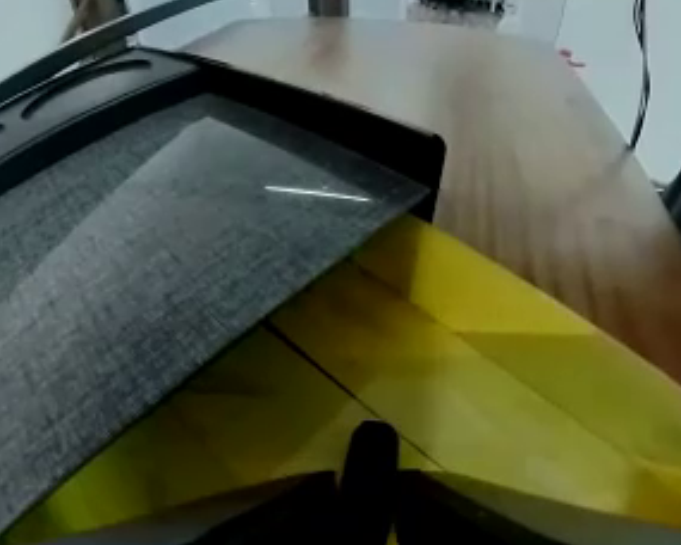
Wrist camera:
In this image, the depth of pixel (285, 51) is roughly 43.5 cm.
The range from the camera to pixel (596, 123) is 29.0 cm.
Measured from the camera, pixel (58, 130) is 13.0 cm away.
The nearer to the camera, of pixel (591, 123) and pixel (526, 178), is pixel (526, 178).
